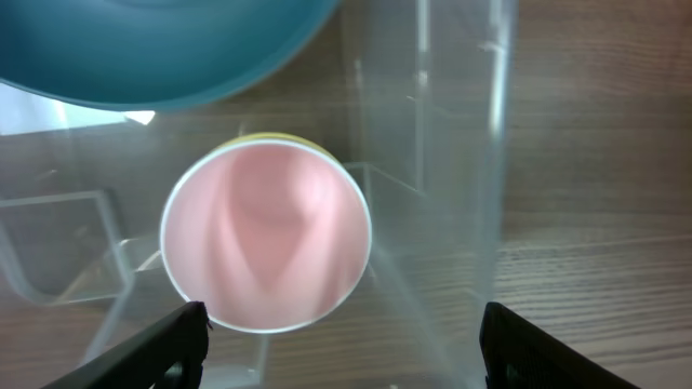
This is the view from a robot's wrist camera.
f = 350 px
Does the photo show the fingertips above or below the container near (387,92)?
below

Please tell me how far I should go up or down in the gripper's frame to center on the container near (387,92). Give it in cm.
up by 3.2 centimetres

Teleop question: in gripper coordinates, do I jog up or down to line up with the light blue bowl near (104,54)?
up

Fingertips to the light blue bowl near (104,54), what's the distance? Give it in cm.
17.5 centimetres

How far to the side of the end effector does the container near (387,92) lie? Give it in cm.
right by 2.7 centimetres

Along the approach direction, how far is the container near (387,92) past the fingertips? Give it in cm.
16.2 centimetres

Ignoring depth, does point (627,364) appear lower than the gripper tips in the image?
yes

